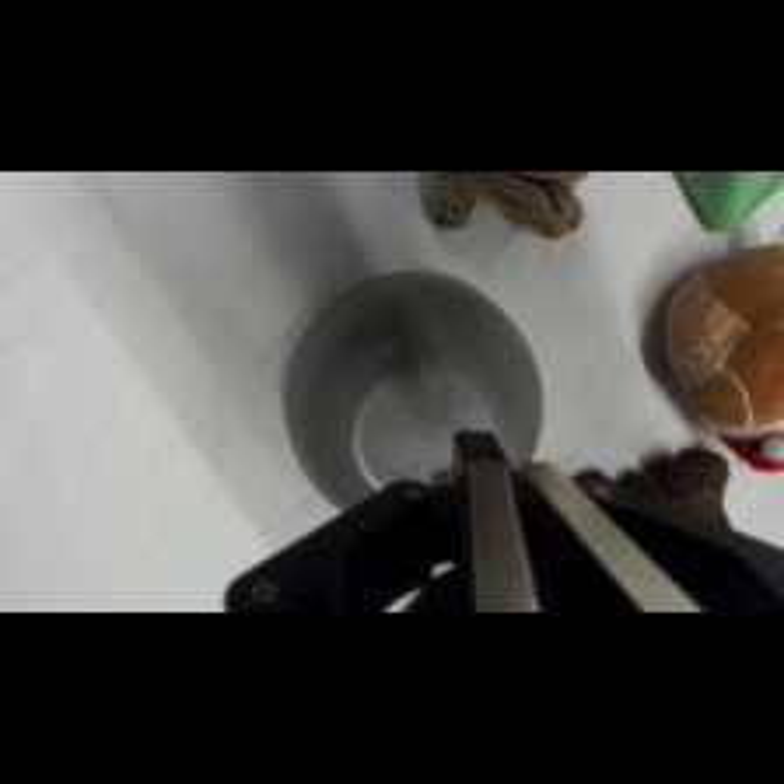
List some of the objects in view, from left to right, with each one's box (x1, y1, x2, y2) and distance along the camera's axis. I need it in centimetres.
1. gray cup: [284, 273, 542, 508], 22.4 cm
2. brown animal figurine: [434, 172, 592, 238], 20.7 cm
3. orange bread bun toy: [665, 245, 784, 472], 23.4 cm
4. red object: [721, 434, 784, 472], 26.2 cm

